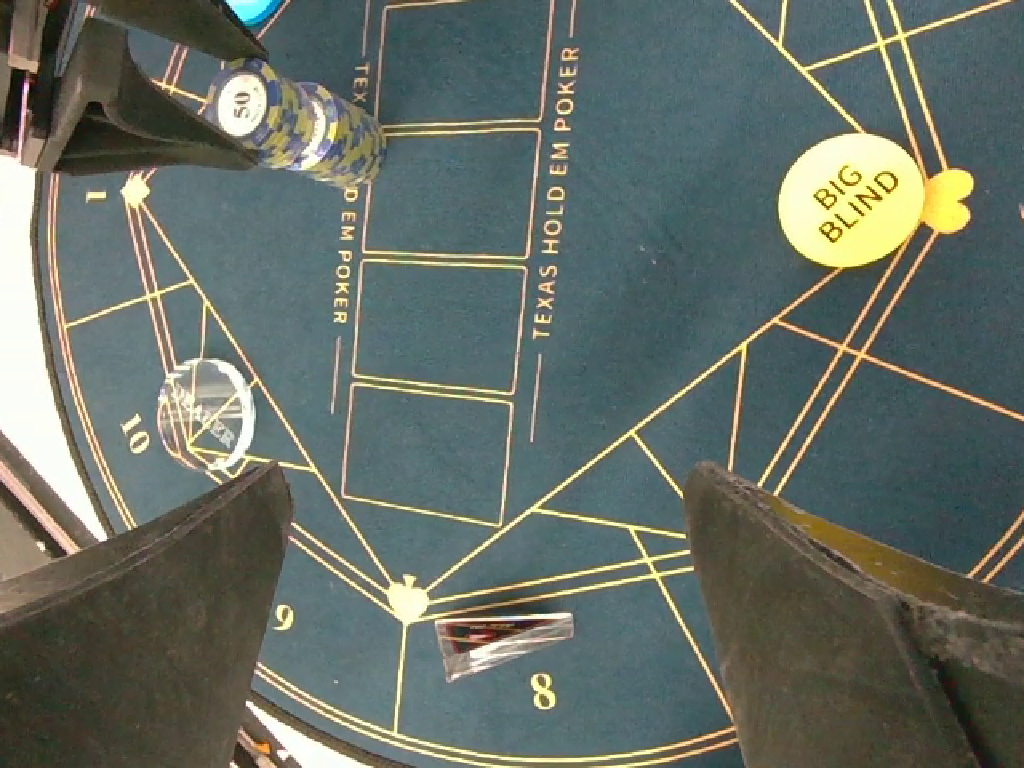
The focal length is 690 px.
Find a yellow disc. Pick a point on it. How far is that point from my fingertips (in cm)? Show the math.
Where the fingertips would meet: pixel (484, 477), depth ≈ 14.9 cm
Yellow disc: pixel (852, 192), depth ≈ 26.4 cm
Forward = object depth − fingertip depth = 26.4 − 14.9 = 11.5 cm
Right of the fingertips ≈ 14.1 cm
Down from the fingertips ≈ -9.5 cm
Distance = √(forward² + right² + down²) = √(11.5² + 14.1² + (-9.5)²) = 20.5 cm
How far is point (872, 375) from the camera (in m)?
0.27
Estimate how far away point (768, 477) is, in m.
0.28
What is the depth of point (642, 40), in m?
0.30
